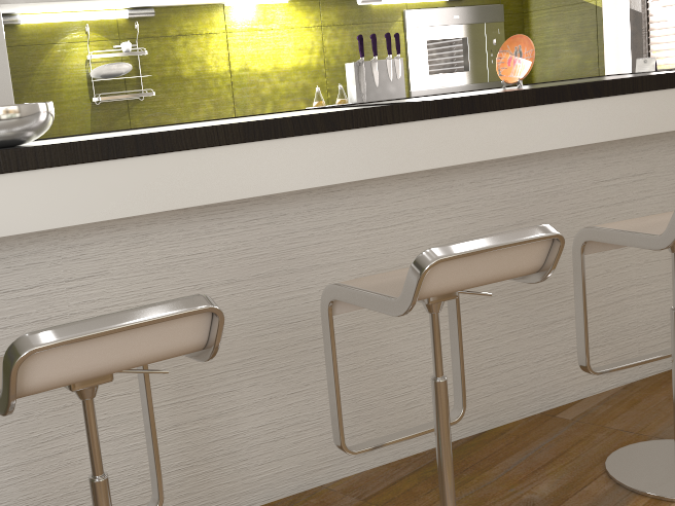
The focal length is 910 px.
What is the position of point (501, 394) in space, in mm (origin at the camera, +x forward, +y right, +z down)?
(3169, 558, 483)

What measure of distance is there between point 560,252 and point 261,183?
773 mm

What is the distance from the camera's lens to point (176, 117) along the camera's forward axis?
4.13m

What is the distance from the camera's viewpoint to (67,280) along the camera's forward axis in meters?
2.33

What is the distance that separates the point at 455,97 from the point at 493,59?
2.30m

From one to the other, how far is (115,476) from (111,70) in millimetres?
1964

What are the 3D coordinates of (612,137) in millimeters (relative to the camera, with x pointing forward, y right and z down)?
(3027, 891, -376)

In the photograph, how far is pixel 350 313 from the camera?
2805mm

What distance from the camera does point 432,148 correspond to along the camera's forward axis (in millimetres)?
2647

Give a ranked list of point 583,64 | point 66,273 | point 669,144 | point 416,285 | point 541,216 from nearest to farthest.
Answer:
point 416,285
point 66,273
point 541,216
point 669,144
point 583,64

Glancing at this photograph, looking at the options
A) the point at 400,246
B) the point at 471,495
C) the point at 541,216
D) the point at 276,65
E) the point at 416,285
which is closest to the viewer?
the point at 416,285

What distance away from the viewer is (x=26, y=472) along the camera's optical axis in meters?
2.32

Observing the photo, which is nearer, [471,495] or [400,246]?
[471,495]

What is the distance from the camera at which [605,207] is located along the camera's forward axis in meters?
3.34

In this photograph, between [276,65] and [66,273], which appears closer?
[66,273]

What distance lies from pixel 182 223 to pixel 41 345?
1.07 metres

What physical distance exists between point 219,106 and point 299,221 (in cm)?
173

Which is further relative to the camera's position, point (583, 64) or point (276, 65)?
point (583, 64)

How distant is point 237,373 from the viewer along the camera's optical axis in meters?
2.62

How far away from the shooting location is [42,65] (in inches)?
149

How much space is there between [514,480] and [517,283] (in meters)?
0.70

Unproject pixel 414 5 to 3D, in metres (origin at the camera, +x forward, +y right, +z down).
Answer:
(4.76, 0.40, -1.28)

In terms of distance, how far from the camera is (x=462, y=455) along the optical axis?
9.72 feet
